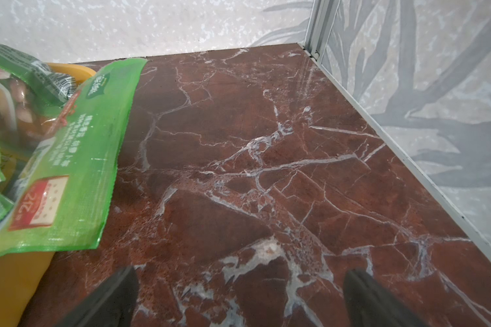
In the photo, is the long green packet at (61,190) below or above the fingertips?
above
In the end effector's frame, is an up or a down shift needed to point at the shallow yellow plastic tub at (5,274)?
down
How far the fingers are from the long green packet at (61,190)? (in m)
0.092 m
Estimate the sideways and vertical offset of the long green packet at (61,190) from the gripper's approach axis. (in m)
left by 0.086 m and up by 0.024 m
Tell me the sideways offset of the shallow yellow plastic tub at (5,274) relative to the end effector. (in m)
left by 0.132 m
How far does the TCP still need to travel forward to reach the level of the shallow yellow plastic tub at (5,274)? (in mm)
18 mm
